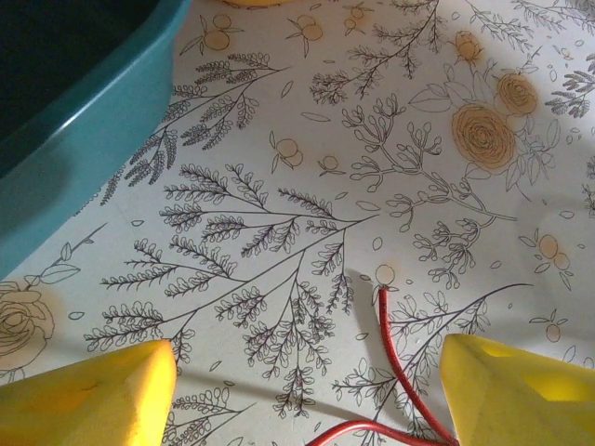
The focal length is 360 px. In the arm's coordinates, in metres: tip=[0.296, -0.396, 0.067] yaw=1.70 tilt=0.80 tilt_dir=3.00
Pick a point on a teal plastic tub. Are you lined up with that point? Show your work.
Teal plastic tub: pixel (59, 155)
Where the gripper would land, going straight down: (274, 351)
Error right in the picture ≈ -0.062 m
Error up in the picture ≈ 0.045 m
Picture right, in the arm's axes = (cos(yaw), sin(yaw)) = (cos(1.70), sin(1.70)) = (-0.129, 0.992)
Picture up, in the arm's axes = (-sin(yaw), cos(yaw)) = (-0.992, -0.129)
Move = error right × picture right + error up × picture up = -0.062 × (-0.129, 0.992) + 0.045 × (-0.992, -0.129) = (-0.037, -0.067) m
New position = tip + move = (0.296, -0.396) + (-0.037, -0.067) = (0.259, -0.463) m
Length of the move = √((-0.037)² + (-0.067)²) = 0.077 m
Lined up (within 0.02 m)? 0.077 ≥ 0.02, so no
